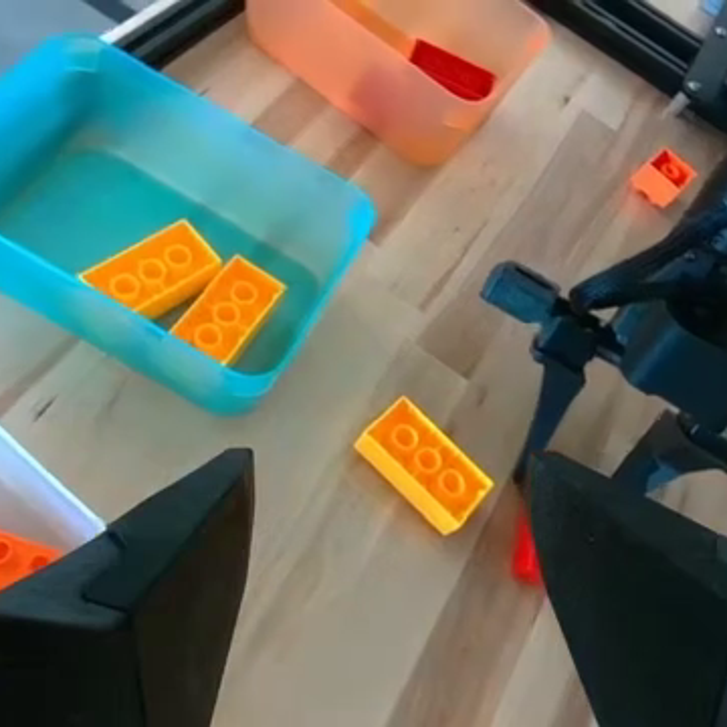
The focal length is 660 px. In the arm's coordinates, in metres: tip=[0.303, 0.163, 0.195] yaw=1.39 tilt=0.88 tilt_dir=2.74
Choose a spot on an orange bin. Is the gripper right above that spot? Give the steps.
Orange bin: at (344, 41)
Where the gripper would land: (246, 637)
Error right in the image: about 0.029 m
Error up in the image: about 0.340 m
Image right, in the arm's axes = (cos(yaw), sin(yaw)) = (cos(1.39), sin(1.39)) = (0.180, 0.984)
Image up, in the arm's axes = (-sin(yaw), cos(yaw)) = (-0.984, 0.180)
Move = error right * image right + error up * image up = 0.029 * (0.180, 0.984) + 0.340 * (-0.984, 0.180) = (-0.329, 0.090) m
Target = tip + move = (0.303, 0.163) + (-0.329, 0.090) = (-0.026, 0.253) m
Length of the move = sqrt((-0.329)^2 + 0.090^2) = 0.341 m
Lined up (within 0.02 m)? 0.341 >= 0.02, so no
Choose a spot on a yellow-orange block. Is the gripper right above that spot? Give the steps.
Yellow-orange block: at (406, 447)
Where the gripper would land: (246, 637)
Error right in the image: about 0.073 m
Error up in the image: about 0.091 m
Image right, in the arm's axes = (cos(yaw), sin(yaw)) = (cos(1.39), sin(1.39)) = (0.180, 0.984)
Image up, in the arm's axes = (-sin(yaw), cos(yaw)) = (-0.984, 0.180)
Move = error right * image right + error up * image up = 0.073 * (0.180, 0.984) + 0.091 * (-0.984, 0.180) = (-0.076, 0.088) m
Target = tip + move = (0.303, 0.163) + (-0.076, 0.088) = (0.227, 0.251) m
Length of the move = sqrt((-0.076)^2 + 0.088^2) = 0.116 m
Lined up (within 0.02 m)? 0.116 >= 0.02, so no
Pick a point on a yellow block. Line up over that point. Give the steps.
Yellow block: at (219, 326)
Where the gripper would land: (246, 637)
Error right in the image: about -0.027 m
Error up in the image: about 0.142 m
Image right, in the arm's axes = (cos(yaw), sin(yaw)) = (cos(1.39), sin(1.39)) = (0.180, 0.984)
Image up, in the arm's axes = (-sin(yaw), cos(yaw)) = (-0.984, 0.180)
Move = error right * image right + error up * image up = -0.027 * (0.180, 0.984) + 0.142 * (-0.984, 0.180) = (-0.145, -0.001) m
Target = tip + move = (0.303, 0.163) + (-0.145, -0.001) = (0.158, 0.162) m
Length of the move = sqrt((-0.145)^2 + (-0.001)^2) = 0.145 m
Already lined up (within 0.02 m)? 0.145 >= 0.02, so no
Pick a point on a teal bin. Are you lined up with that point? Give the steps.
Teal bin: at (87, 152)
Where the gripper would land: (246, 637)
Error right in the image: about -0.112 m
Error up in the image: about 0.256 m
Image right, in the arm's axes = (cos(yaw), sin(yaw)) = (cos(1.39), sin(1.39)) = (0.180, 0.984)
Image up, in the arm's axes = (-sin(yaw), cos(yaw)) = (-0.984, 0.180)
Move = error right * image right + error up * image up = -0.112 * (0.180, 0.984) + 0.256 * (-0.984, 0.180) = (-0.272, -0.064) m
Target = tip + move = (0.303, 0.163) + (-0.272, -0.064) = (0.031, 0.099) m
Length of the move = sqrt((-0.272)^2 + (-0.064)^2) = 0.279 m
Lined up (within 0.02 m)? 0.279 >= 0.02, so no
